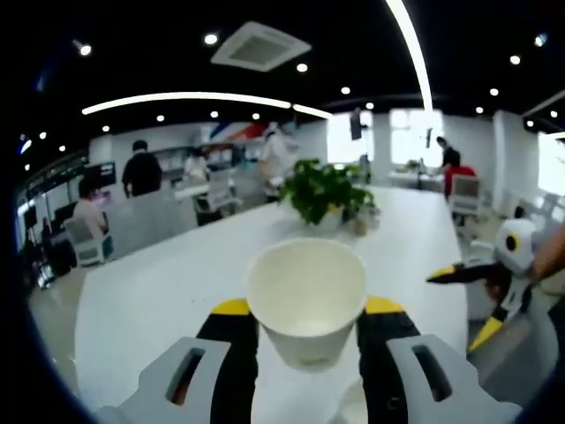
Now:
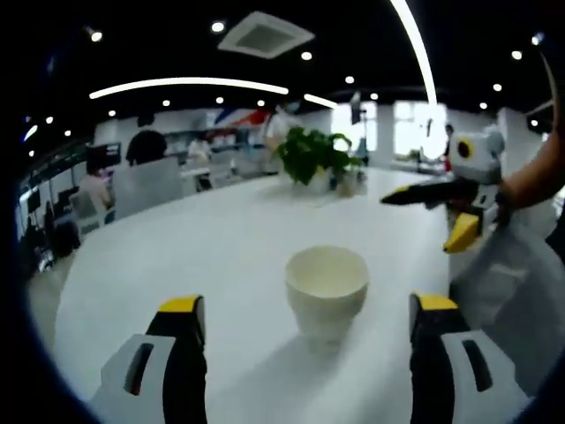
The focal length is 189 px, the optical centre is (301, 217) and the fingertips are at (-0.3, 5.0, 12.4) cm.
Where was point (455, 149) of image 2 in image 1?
[503, 239]
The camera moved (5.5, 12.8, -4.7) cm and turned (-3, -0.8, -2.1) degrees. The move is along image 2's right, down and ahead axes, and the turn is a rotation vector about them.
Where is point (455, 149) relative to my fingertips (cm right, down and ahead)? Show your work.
In image 1: (503, 239)
Lens distortion: too large to triangulate
Estimated depth ≈ 18.4 cm
Right of the camera ≈ 21.6 cm
Down from the camera ≈ -9.5 cm
Offset = (right, down, depth) − fingertips = (21.6, -9.5, 18.4) − (-0.3, 5.0, 12.4) = (21.9, -14.5, 6.0) cm
Between the fingers? no
